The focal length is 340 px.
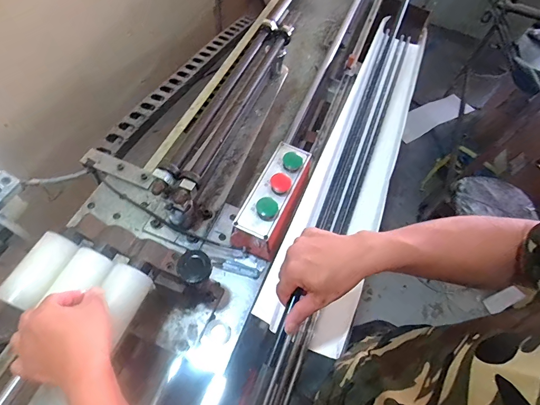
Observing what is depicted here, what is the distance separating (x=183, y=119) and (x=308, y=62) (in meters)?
0.501

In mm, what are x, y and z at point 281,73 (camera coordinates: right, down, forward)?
(32, -359, 951)

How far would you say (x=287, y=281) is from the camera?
40.7cm

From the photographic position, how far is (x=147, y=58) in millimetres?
1356

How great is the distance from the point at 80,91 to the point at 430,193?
5.444 feet

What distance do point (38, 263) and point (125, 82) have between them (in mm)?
1121

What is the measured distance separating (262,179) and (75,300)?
1.235ft

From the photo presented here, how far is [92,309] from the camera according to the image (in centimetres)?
38.1

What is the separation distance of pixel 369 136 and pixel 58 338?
77.2cm

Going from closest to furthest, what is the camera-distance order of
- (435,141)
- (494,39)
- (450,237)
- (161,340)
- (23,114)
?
(450,237) → (161,340) → (23,114) → (494,39) → (435,141)

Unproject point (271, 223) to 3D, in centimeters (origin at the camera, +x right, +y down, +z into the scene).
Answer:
(0.3, 3.9, 61.6)

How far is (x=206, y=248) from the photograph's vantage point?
2.204 feet

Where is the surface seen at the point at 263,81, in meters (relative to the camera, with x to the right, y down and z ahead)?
(-0.017, -0.312, 0.883)

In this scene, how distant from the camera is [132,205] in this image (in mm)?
703

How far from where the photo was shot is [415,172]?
183.1cm

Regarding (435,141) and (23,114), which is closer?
(23,114)

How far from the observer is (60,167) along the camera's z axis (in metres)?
1.441

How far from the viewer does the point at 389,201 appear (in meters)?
1.668

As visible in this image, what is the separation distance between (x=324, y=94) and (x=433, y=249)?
2.966 ft

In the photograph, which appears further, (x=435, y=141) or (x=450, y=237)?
(x=435, y=141)

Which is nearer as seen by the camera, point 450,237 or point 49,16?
point 450,237

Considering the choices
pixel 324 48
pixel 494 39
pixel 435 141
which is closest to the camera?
pixel 324 48

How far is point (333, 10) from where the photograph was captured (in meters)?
1.326
